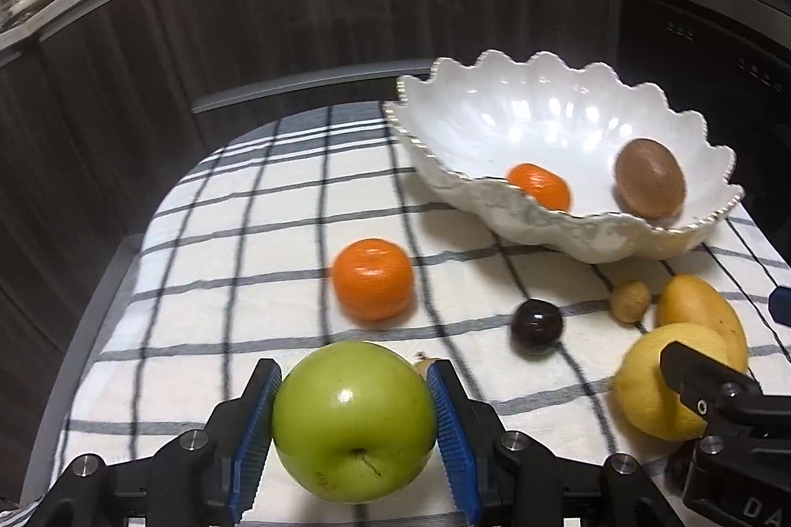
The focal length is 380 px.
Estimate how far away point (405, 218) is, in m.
0.277
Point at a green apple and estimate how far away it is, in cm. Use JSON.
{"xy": [352, 414], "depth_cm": 8.8}
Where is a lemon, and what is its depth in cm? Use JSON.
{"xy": [646, 400], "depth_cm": 12.1}
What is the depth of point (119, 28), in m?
0.603
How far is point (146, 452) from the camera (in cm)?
17.0
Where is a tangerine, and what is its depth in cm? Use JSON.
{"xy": [373, 271], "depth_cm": 19.6}
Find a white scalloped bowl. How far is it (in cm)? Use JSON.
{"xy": [467, 125], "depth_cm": 32.7}
